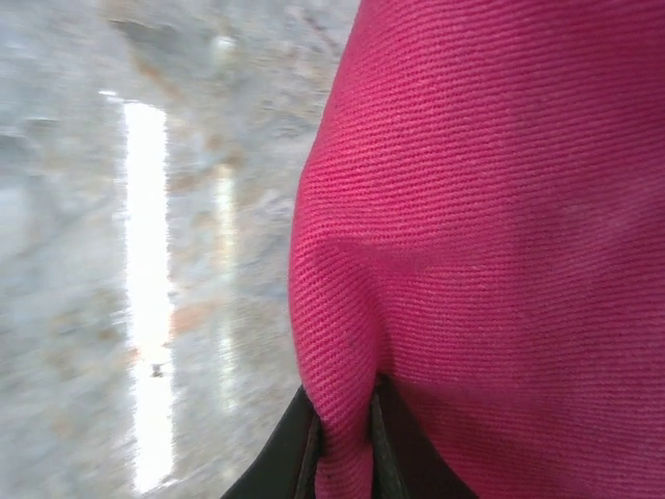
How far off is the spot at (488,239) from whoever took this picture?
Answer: 83 mm
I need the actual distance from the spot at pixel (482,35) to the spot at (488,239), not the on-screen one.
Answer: 39 mm
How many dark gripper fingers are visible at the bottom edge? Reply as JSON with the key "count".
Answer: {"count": 2}
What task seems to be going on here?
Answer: Gripping or handling fabric
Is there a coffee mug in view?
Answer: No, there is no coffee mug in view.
